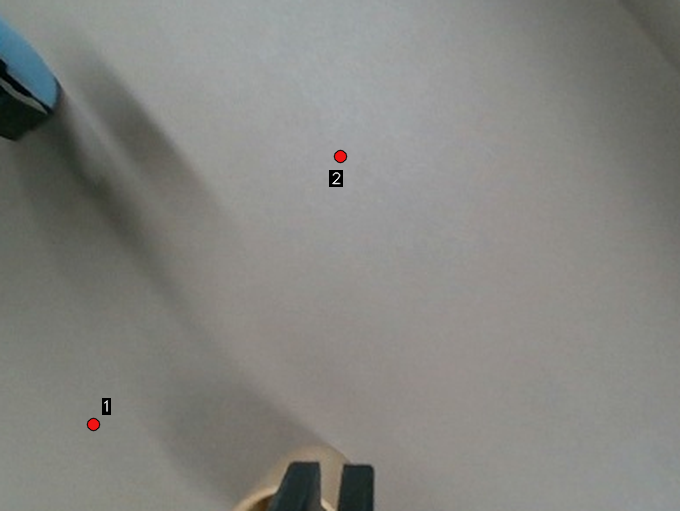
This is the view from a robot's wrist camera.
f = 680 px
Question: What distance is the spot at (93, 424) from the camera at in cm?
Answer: 53.3

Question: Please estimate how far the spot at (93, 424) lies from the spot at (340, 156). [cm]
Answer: 28.5

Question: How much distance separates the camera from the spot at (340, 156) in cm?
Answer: 53.1

